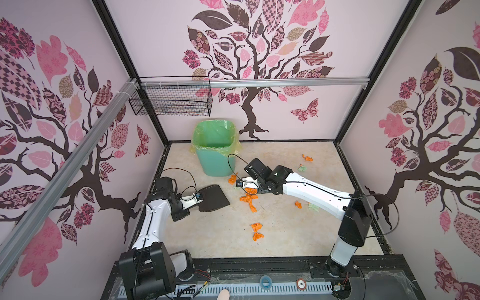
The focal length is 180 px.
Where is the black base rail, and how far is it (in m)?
(209, 273), 0.745 m
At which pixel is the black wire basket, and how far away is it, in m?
(196, 100), 0.819 m
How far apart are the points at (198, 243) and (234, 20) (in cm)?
97.8
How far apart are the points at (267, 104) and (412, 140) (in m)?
0.684
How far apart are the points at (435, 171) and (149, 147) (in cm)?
131.6
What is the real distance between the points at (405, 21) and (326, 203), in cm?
83.6
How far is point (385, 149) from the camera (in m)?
0.856
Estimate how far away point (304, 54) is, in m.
0.853
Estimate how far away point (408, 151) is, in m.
0.751
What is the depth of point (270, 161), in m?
1.128
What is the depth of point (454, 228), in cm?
59.5
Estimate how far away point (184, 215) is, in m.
0.744
